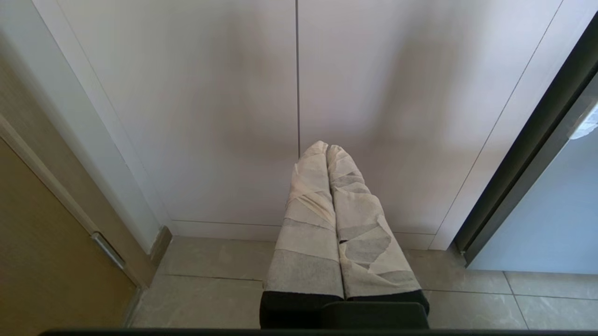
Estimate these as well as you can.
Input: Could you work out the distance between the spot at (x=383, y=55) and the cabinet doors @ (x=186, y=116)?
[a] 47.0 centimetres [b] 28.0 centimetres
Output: [a]
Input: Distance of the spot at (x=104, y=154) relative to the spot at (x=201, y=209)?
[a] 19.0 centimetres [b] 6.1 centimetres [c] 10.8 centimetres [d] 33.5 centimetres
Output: [d]
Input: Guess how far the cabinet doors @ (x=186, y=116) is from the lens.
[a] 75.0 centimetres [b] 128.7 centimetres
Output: [a]
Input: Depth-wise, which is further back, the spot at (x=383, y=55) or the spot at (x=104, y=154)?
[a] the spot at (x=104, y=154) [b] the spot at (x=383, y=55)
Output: [a]
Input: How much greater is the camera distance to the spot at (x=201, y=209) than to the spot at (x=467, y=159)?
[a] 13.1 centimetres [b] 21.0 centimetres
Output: [b]
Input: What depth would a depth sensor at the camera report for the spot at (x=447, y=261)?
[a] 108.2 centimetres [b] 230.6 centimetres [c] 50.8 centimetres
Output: [a]
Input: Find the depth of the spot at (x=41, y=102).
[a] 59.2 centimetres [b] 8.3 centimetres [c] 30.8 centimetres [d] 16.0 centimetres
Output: [a]
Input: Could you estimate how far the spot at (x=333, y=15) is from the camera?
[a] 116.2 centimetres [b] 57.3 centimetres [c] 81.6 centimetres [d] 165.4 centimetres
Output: [b]
